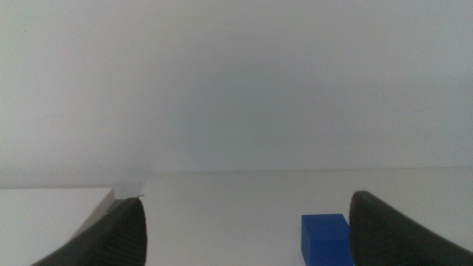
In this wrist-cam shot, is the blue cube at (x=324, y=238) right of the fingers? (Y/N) Y
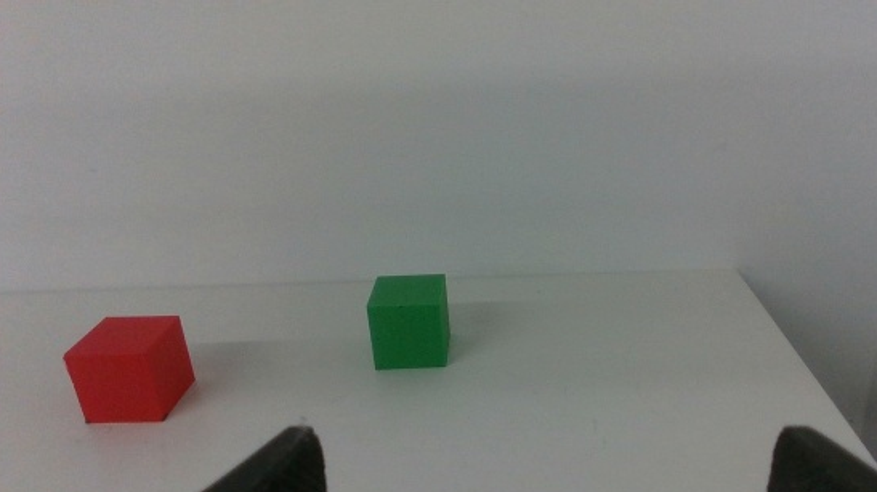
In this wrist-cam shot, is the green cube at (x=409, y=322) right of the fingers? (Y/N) N
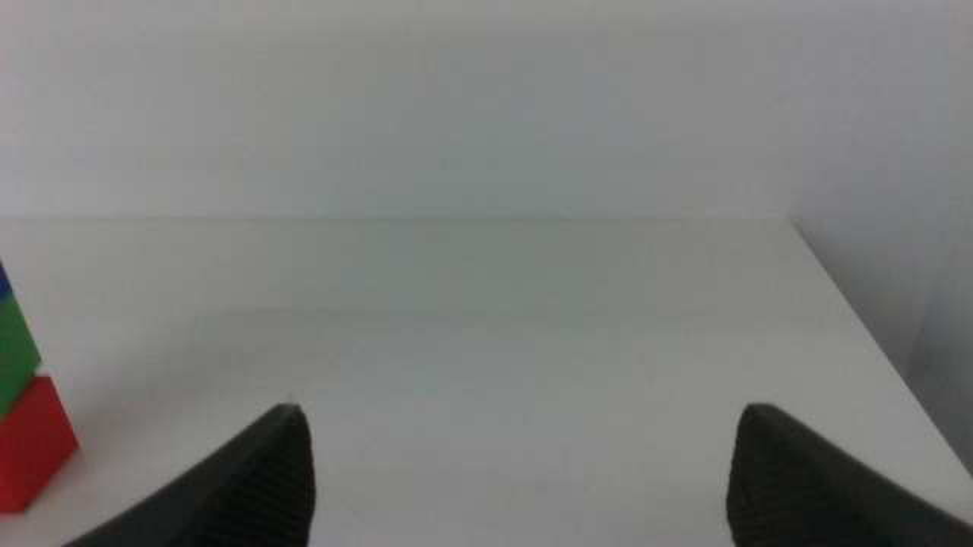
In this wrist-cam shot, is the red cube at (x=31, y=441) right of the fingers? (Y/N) N
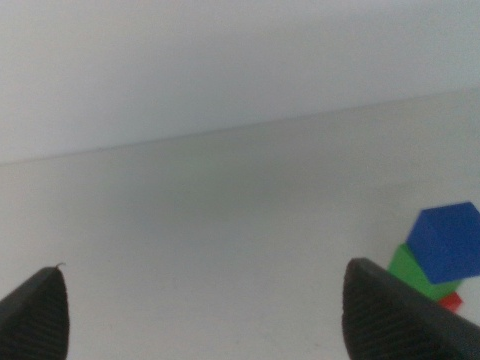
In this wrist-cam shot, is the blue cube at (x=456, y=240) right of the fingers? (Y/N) Y
